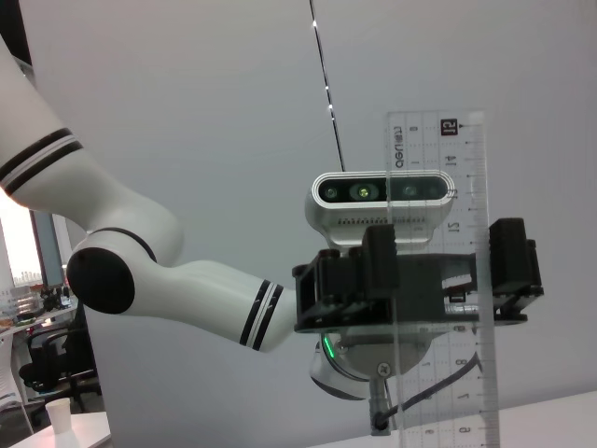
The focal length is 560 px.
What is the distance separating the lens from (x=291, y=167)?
802mm

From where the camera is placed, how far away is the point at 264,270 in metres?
0.808

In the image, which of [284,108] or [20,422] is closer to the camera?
[284,108]

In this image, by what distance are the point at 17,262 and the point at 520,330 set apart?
15.369 feet

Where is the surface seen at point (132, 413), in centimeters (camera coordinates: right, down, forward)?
(-24.5, 26.8, 81.3)

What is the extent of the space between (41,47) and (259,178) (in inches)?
13.91

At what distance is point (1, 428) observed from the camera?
11.063 ft

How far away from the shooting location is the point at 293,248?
80.7 cm

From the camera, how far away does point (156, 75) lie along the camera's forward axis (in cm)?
79.8

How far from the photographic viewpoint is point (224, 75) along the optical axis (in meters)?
0.798

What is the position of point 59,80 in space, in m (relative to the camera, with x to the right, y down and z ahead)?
(-0.343, -0.202, 0.798)

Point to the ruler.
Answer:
[439,279]

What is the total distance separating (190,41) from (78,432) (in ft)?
4.342

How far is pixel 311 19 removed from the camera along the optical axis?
0.794 m

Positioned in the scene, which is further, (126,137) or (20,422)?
(20,422)

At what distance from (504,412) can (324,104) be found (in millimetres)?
501

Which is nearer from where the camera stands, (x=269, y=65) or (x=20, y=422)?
(x=269, y=65)

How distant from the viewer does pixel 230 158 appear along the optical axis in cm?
80.2
